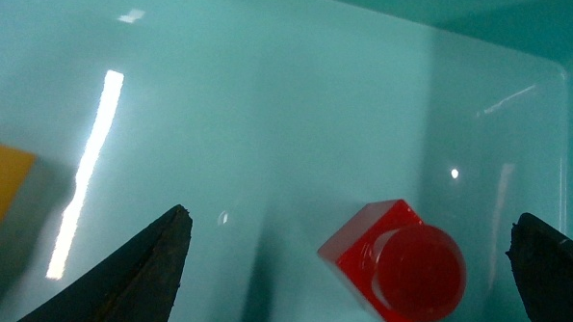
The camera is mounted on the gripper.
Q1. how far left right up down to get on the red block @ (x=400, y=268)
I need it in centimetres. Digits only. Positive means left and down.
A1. [-1.5, 1.5]

